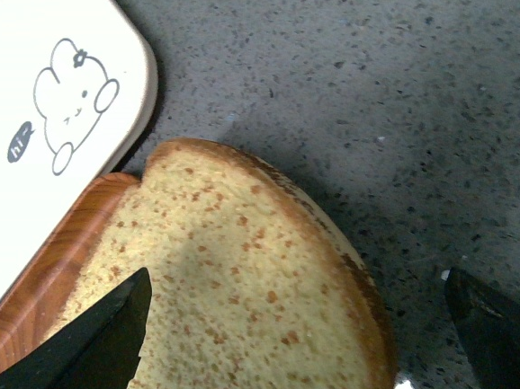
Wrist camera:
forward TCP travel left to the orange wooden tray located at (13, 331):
65 millimetres
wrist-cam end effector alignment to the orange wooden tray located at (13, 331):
Left by 154 millimetres, then down by 104 millimetres
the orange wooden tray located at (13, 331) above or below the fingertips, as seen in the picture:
Below
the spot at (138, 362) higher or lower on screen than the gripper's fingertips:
Lower
